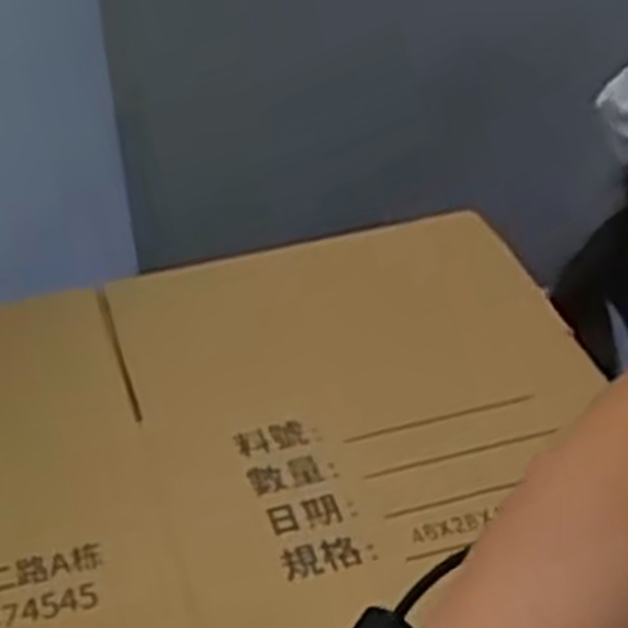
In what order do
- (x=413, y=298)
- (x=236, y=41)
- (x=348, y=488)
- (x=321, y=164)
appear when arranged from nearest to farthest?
1. (x=348, y=488)
2. (x=413, y=298)
3. (x=236, y=41)
4. (x=321, y=164)

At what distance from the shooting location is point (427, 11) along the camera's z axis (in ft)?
4.05

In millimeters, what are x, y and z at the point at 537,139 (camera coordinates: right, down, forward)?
(268, -208, 1383)

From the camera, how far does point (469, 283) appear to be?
2.442 ft

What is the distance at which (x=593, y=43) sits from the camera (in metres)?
1.35

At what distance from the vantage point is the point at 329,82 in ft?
4.09

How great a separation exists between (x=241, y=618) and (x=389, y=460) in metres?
0.12

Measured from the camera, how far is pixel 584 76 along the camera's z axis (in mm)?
1359

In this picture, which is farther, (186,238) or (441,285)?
(186,238)

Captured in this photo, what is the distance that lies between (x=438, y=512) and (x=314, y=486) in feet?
0.22

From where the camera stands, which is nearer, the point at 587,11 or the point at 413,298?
the point at 413,298

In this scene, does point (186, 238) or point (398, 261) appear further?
point (186, 238)

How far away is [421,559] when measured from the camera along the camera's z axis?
22.18 inches

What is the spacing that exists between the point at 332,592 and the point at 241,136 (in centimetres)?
78.9

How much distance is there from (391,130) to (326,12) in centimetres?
18.1

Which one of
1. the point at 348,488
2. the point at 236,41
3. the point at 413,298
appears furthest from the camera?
the point at 236,41

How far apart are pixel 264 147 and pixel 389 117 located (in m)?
0.15

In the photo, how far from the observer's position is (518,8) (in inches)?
50.14

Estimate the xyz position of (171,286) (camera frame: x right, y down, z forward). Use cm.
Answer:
(-9.1, -1.7, 72.4)

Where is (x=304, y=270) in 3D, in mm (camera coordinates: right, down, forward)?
(-6, -28, 743)

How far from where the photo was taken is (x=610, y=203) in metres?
1.33

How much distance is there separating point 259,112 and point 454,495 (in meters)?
0.74

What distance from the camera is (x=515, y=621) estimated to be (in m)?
0.36
